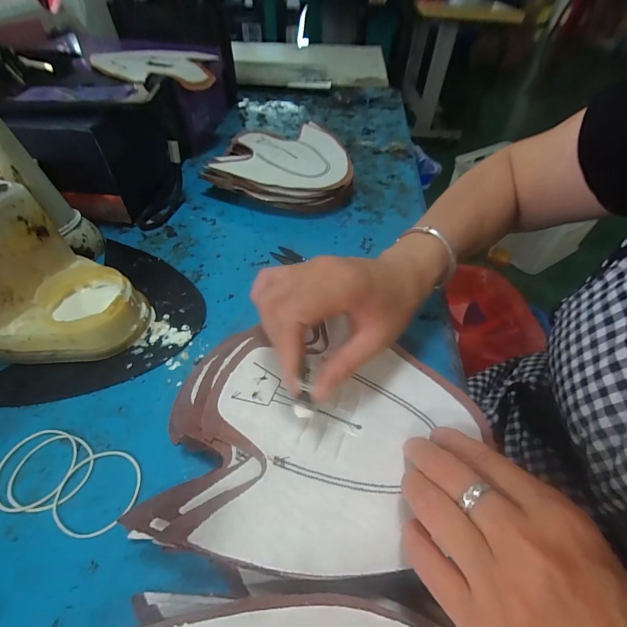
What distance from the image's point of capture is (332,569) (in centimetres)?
16.9

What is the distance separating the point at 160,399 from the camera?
264 millimetres

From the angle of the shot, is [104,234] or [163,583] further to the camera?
[104,234]

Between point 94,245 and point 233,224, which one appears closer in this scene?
point 94,245

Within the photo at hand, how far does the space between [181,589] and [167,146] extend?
45.2cm

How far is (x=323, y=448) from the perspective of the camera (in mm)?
210

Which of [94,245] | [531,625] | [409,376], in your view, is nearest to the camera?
[531,625]

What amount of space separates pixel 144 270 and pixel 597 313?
1.309 ft

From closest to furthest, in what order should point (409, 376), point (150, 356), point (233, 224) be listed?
point (409, 376) → point (150, 356) → point (233, 224)

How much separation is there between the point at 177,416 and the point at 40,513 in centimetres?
10.0

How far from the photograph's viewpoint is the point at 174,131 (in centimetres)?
49.4

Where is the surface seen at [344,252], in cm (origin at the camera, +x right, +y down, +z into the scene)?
(3.8, -7.4, 39.8)

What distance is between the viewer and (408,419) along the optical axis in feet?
0.737

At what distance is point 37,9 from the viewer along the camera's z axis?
0.595 metres

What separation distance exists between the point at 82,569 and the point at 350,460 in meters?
0.171

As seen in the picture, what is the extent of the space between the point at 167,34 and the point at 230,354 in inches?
27.14

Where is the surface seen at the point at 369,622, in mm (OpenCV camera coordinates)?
(29, 158, 167)

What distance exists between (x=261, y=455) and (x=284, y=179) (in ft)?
1.134

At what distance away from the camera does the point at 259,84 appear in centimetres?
80.3

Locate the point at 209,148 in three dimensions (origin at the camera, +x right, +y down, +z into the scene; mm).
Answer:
(-182, -288, 570)

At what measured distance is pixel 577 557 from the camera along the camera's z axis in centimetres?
12.3

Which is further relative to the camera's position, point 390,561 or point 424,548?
point 390,561

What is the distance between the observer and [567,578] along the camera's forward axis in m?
0.119
